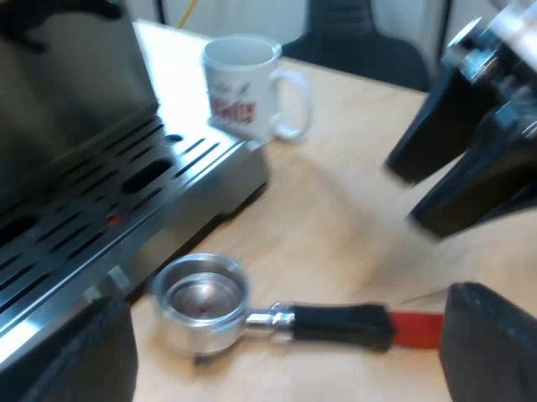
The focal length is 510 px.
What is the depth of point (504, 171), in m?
0.226
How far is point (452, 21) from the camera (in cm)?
133.6
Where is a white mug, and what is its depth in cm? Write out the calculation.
Location: (243, 74)
Endpoints: (208, 92), (308, 84)
Apparent size = √((308 - 208)² + (92 - 84)²) = 100 px
True size ≈ 10.2 cm
Depth = focal length · true size / apparent size = 510 · 10.2 / 100 = 52.0 cm
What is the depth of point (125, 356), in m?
0.110
